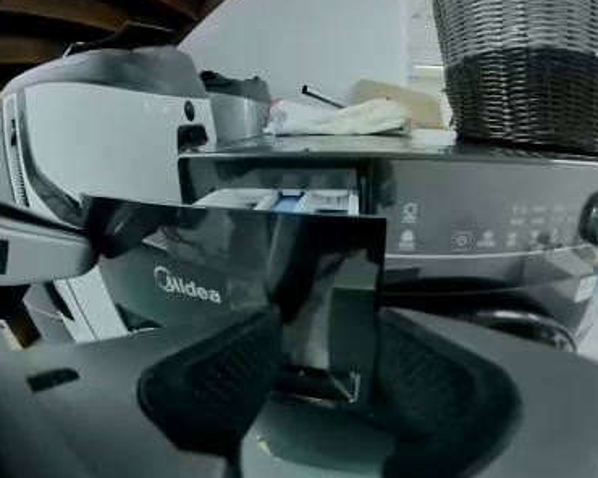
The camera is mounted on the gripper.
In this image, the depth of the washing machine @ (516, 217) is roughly 17.5 centimetres.
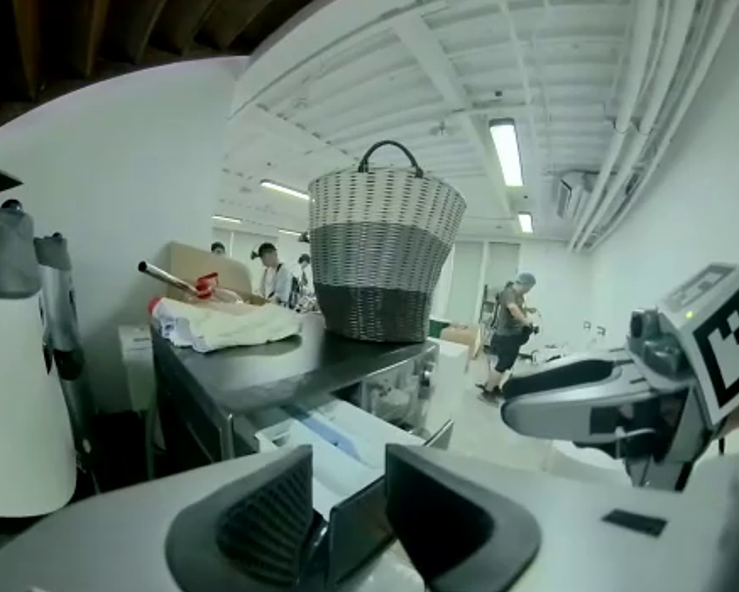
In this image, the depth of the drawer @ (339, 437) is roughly 30.5 centimetres.
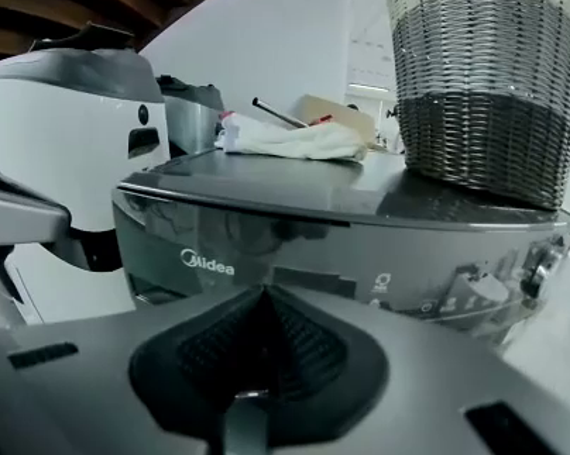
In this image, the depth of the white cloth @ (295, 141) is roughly 36.8 centimetres.
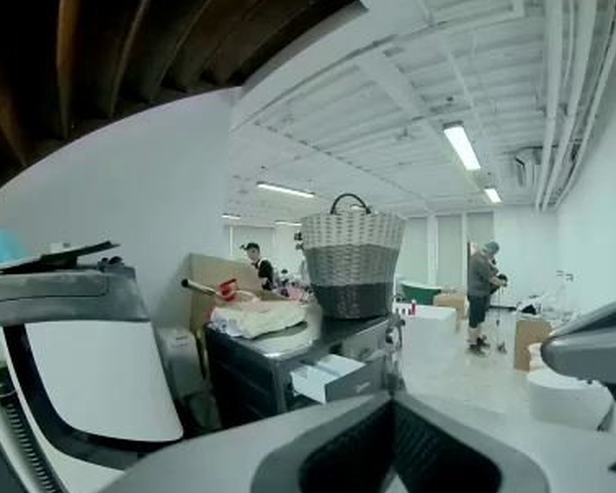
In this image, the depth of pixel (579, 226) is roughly 197.1 centimetres.
